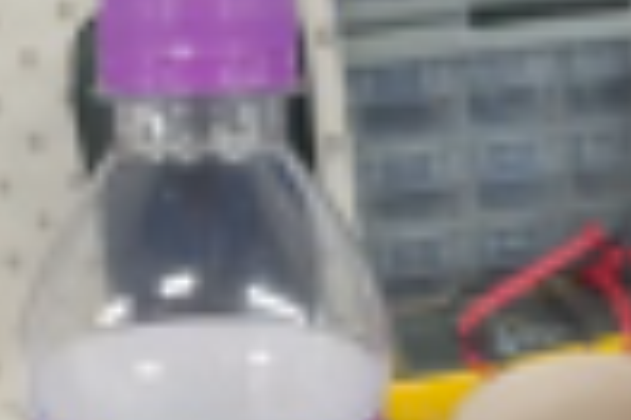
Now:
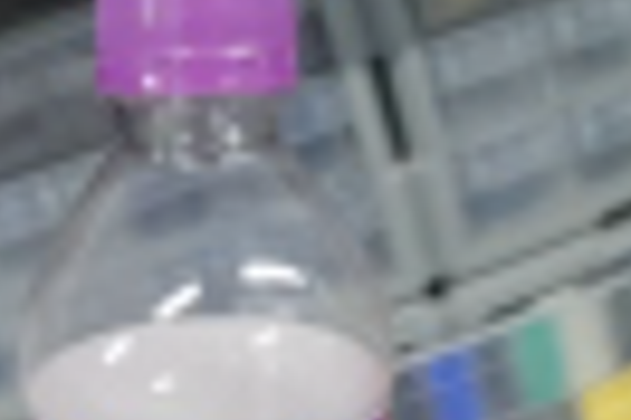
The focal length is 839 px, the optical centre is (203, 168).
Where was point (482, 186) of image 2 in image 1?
out of view
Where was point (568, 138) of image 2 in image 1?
out of view
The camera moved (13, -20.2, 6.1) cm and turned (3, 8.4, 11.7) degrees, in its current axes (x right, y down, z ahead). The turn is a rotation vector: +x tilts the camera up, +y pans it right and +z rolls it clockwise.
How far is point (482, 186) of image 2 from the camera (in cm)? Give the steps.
Same point in image 1: out of view, so can't triangulate
Depth by eye ≈ 38.6 cm
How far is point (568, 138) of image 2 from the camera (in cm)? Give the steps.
Same point in image 1: out of view, so can't triangulate
Depth by eye ≈ 38.5 cm
